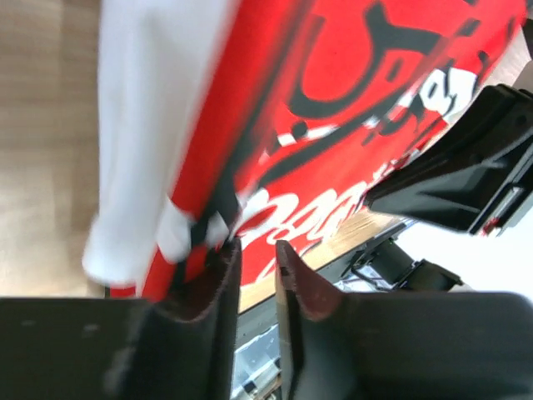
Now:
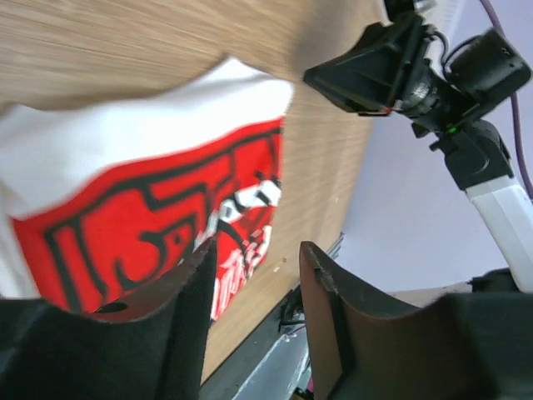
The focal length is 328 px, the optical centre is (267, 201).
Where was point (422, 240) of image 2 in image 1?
out of view
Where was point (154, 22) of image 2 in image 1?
out of view
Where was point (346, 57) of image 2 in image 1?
out of view
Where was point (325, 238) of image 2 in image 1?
hidden
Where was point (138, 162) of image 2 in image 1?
out of view
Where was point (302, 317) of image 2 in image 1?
on the gripper
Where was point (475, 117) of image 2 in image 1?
out of view
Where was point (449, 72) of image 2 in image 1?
out of view
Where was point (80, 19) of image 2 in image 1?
out of view
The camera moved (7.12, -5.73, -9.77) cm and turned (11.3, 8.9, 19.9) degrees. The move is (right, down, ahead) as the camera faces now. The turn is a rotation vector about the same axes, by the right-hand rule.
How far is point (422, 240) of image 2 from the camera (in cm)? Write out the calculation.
Match in image 1: out of view, so can't triangulate
Depth by eye ≈ 85.3 cm
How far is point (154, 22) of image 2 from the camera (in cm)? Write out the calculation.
Match in image 1: out of view, so can't triangulate
Depth by eye ≈ 18.3 cm
